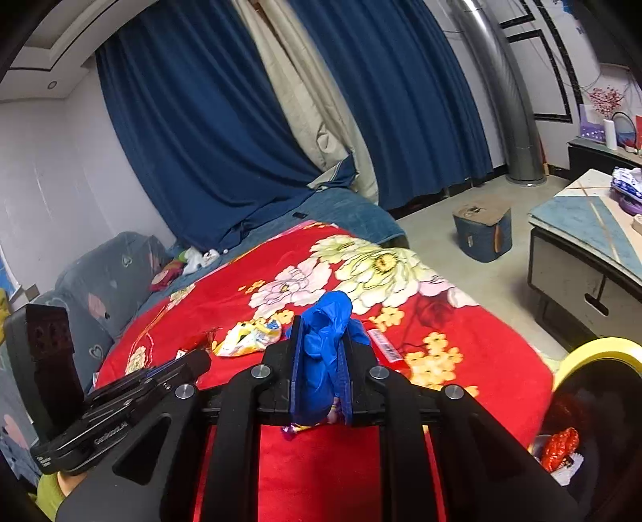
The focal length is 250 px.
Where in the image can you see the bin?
(601, 351)

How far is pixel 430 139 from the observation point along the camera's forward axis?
157.6cm

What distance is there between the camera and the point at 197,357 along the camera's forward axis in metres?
0.148

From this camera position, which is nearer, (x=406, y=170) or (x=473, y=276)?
(x=473, y=276)

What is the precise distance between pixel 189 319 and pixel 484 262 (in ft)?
4.219

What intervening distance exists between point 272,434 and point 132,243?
186.4cm

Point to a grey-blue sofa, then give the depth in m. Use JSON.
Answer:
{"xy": [109, 280], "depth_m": 1.105}

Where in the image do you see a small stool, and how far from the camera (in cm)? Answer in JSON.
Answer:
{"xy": [483, 229], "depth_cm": 97.1}

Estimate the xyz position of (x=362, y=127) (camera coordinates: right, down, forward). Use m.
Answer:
(0.312, -0.970, 1.553)

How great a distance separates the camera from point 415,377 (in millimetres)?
205

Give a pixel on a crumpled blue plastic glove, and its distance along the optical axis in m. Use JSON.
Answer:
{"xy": [326, 322], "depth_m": 0.115}

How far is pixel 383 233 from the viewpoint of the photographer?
2.991 feet

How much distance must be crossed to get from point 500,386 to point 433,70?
2.122m

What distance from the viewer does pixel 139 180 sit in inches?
54.16

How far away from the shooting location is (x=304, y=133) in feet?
4.635

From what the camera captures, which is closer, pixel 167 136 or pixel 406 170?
pixel 167 136

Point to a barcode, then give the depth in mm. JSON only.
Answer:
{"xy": [387, 347], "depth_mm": 227}

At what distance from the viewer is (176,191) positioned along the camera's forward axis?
1.402m

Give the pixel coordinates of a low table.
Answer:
(590,237)

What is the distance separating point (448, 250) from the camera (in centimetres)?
127.9

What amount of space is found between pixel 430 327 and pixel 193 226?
1.577 meters

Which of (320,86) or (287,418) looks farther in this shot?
(320,86)

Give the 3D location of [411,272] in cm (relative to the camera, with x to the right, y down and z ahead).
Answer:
(12.7, 1.2, 32.3)
